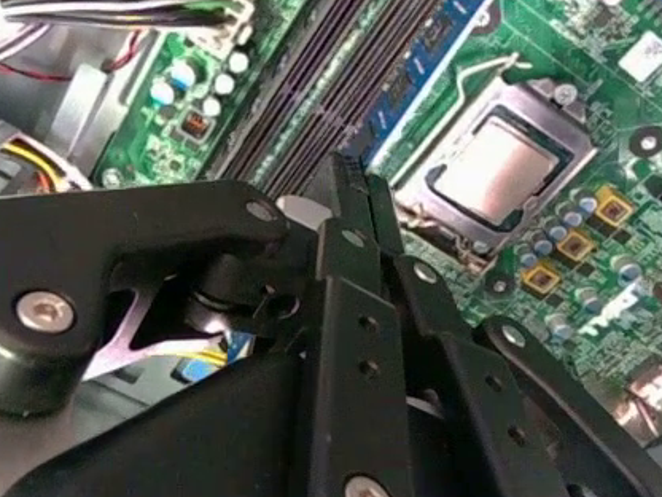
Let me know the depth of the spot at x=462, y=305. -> About 26.0 cm.
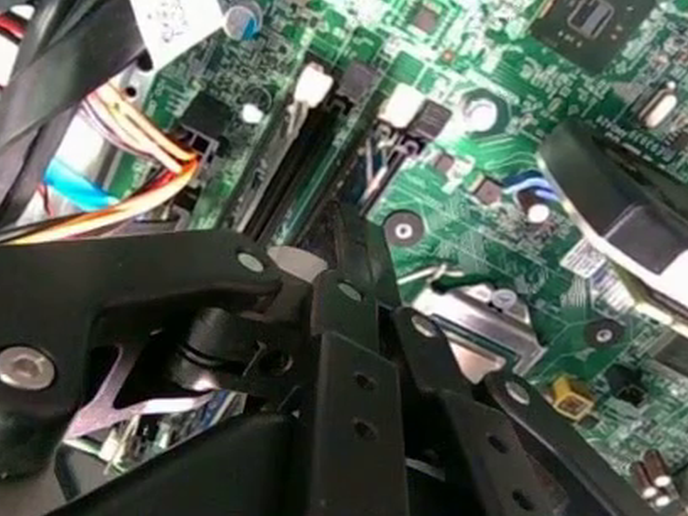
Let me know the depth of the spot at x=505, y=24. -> About 16.6 cm.
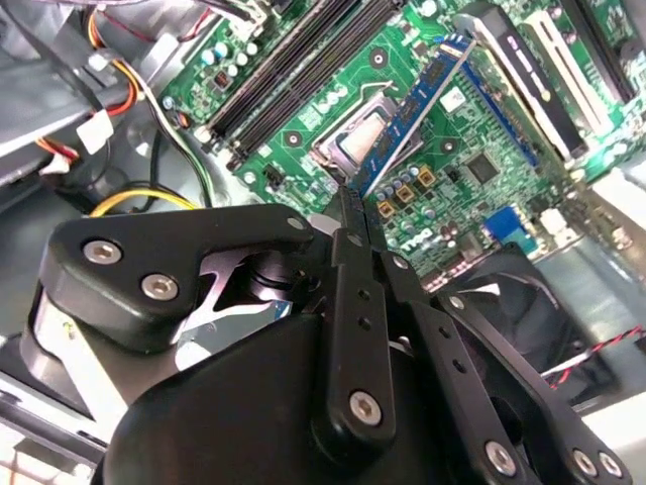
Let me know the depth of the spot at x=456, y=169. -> About 28.1 cm.
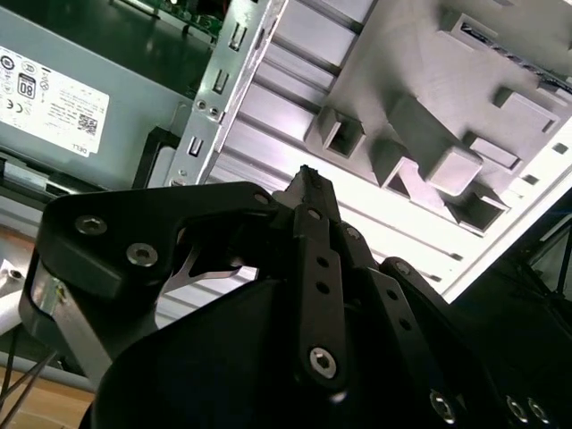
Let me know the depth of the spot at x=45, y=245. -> About 7.4 cm.
